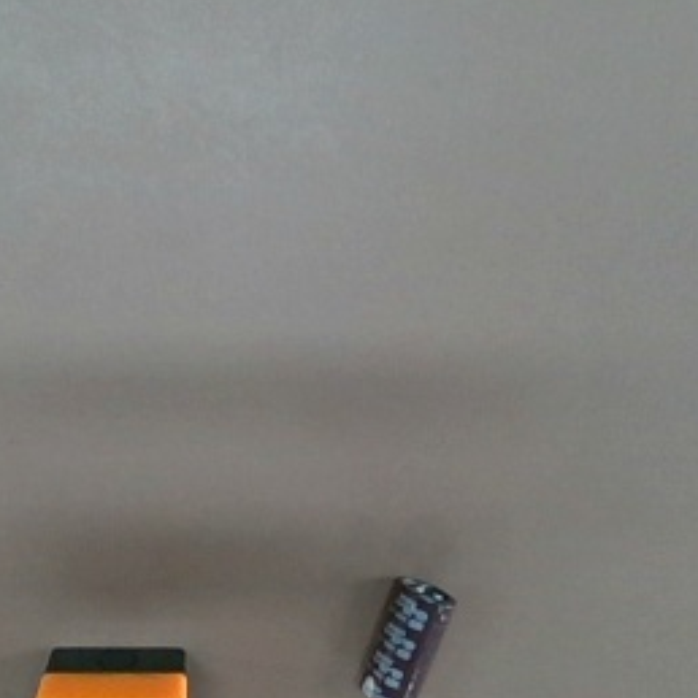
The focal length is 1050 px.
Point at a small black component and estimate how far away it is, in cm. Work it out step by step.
Location: (409, 645)
Edge pixels: (375, 632), (435, 656)
Size in pixels = √((435 − 375)² + (656 − 632)²) = 65 px
Real size ≈ 3.2 cm
Distance = focal length × real size ÷ size in pixels = 1050 × 3.2 ÷ 65 = 51.7 cm
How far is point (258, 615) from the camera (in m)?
0.544
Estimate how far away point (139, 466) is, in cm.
52.6
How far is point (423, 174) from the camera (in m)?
0.497
